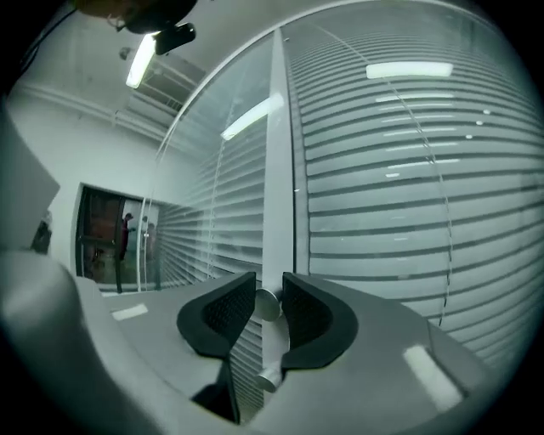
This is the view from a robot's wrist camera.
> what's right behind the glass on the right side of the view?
horizontal window blinds
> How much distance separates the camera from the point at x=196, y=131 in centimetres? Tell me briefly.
Close to 42.6cm.
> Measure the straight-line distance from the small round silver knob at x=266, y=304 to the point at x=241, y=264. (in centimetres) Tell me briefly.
Around 7.1cm.
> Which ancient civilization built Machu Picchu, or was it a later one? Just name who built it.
Machu Picchu was built by the Inca in the 15th century, so it's not ancient.
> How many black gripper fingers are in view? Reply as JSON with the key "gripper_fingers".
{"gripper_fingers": 2}
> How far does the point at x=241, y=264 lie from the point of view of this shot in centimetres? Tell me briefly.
Roughly 17.2cm from the viewpoint.
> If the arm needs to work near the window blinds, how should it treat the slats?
gently, without bending them or snagging the cord
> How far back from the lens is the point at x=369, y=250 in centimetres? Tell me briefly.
8.9cm or so.
